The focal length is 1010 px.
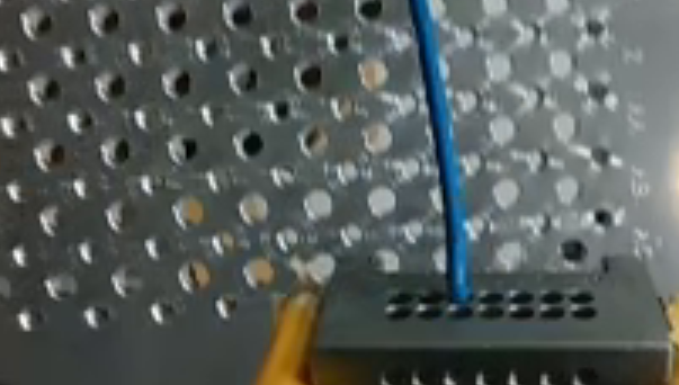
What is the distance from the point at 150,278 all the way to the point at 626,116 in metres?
0.16

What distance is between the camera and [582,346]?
0.366 feet

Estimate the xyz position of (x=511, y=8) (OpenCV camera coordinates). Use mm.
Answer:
(54, -58, 315)

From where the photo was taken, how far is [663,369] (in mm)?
111

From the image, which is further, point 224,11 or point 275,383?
point 224,11

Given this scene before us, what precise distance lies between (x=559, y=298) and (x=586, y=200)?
0.20 metres

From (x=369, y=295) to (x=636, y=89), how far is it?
0.21 metres

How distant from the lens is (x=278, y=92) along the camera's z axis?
322 mm

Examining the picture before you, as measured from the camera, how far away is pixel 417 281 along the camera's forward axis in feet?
0.42

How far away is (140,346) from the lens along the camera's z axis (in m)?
0.33

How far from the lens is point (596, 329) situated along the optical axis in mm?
114

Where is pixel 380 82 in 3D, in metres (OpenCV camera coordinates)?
(0.013, -0.035, 0.321)

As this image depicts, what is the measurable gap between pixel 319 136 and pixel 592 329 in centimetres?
21.6

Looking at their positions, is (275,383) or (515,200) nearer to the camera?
(275,383)

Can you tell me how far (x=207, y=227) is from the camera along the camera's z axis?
326mm

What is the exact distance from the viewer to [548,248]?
1.047 ft

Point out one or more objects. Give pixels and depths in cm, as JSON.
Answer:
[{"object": "dark connector", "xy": [494, 329], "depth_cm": 11.6}]

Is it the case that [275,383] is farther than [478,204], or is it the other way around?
[478,204]
